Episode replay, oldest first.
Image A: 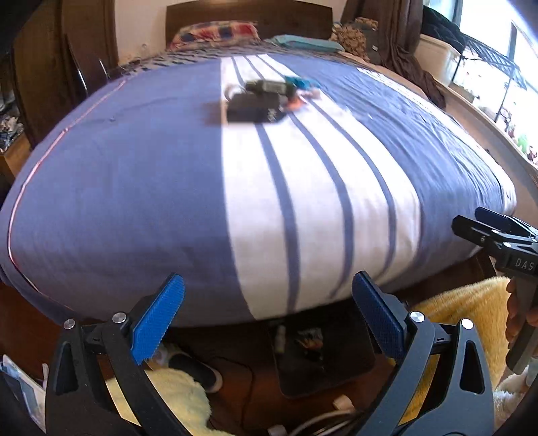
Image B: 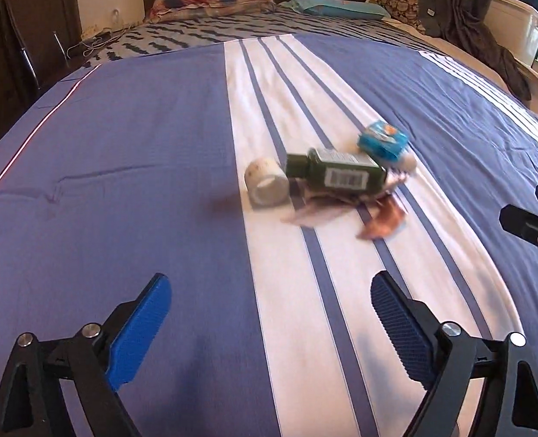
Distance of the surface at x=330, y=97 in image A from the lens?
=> 343 mm
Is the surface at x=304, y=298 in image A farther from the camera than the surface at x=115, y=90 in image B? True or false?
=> False
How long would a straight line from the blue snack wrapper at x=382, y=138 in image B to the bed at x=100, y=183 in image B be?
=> 292 mm
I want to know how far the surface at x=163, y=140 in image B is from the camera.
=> 289 mm
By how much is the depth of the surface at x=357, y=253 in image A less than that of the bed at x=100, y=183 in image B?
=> 64 mm
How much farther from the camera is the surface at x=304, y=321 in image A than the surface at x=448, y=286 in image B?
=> 368 mm
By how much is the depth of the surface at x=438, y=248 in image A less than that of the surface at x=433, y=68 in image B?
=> 355 mm
